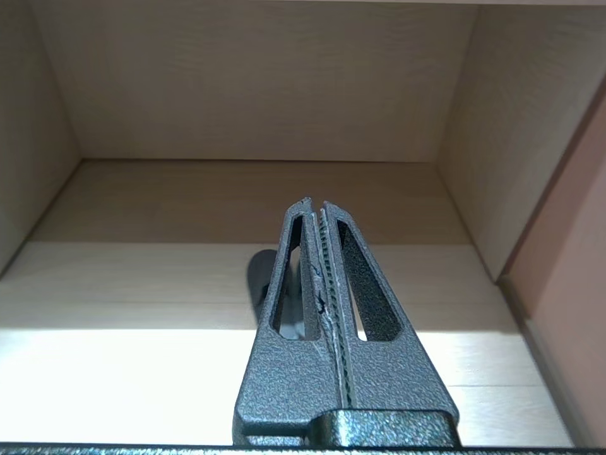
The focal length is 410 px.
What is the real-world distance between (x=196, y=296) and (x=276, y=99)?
0.63 meters

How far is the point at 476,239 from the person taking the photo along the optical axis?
1.06 metres

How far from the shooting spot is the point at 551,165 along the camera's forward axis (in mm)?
775

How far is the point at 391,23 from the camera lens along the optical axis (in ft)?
3.56

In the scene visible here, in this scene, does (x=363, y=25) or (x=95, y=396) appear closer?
(x=95, y=396)

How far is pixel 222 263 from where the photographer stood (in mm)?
998

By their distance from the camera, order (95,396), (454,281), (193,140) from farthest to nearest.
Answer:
(193,140)
(454,281)
(95,396)

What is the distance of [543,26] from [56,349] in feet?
3.81

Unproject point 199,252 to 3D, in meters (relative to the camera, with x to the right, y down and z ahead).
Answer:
(-0.263, 0.063, 1.025)

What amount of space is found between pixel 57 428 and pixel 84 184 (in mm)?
752

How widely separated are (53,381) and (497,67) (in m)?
1.17

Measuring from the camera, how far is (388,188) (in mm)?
1246

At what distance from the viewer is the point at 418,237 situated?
1093 mm

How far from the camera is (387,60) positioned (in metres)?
1.15

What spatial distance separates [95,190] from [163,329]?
57.2 centimetres

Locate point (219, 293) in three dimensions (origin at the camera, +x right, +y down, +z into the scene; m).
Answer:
(-0.193, 0.151, 0.932)

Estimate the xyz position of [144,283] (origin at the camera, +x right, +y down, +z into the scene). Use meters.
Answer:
(-0.374, 0.131, 0.945)

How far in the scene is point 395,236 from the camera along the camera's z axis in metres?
1.09

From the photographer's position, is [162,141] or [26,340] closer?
[26,340]

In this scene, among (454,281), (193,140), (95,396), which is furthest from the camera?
(193,140)

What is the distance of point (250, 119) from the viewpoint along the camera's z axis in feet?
4.08

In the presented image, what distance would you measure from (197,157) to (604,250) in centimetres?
109.0
